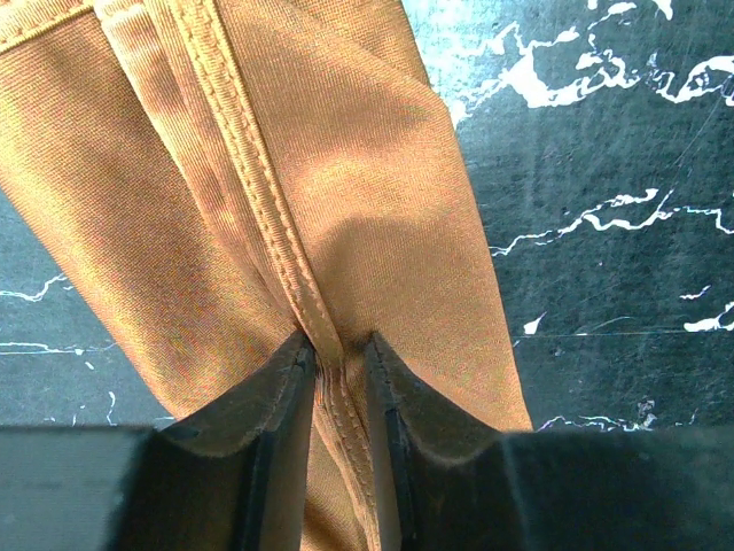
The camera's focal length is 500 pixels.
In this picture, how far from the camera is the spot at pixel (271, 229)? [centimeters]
11.6 cm

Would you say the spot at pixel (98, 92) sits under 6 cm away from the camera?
Nope

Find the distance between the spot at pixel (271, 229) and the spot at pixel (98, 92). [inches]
1.9 in

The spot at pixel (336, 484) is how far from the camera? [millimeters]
160 mm

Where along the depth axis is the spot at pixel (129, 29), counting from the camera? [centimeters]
10.3 cm

